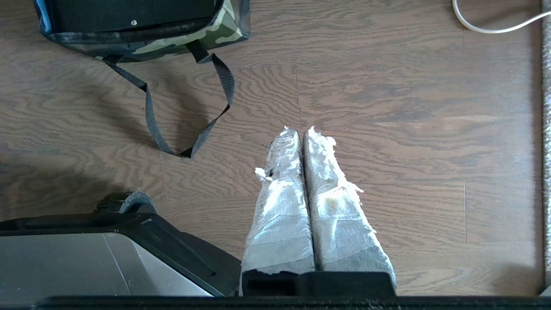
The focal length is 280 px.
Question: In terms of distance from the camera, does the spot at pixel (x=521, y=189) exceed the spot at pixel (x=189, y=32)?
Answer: Yes

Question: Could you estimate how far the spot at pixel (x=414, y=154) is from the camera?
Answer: 55.4 cm.

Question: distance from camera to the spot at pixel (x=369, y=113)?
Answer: That's 55.4 cm.

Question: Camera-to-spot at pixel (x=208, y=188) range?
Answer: 59.5 cm, roughly.

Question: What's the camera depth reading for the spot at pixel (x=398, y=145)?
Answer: It's about 55.5 cm away.

